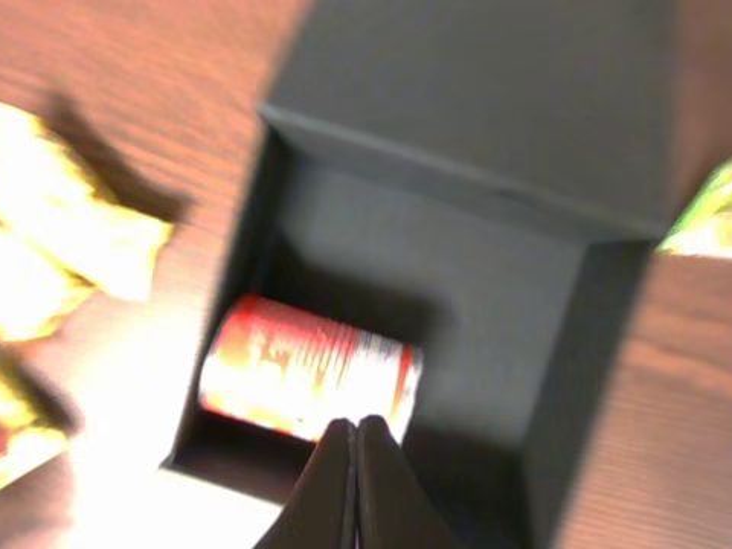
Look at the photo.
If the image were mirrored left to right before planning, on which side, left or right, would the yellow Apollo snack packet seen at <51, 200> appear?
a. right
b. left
a
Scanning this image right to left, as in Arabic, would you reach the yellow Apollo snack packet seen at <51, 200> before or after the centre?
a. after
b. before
a
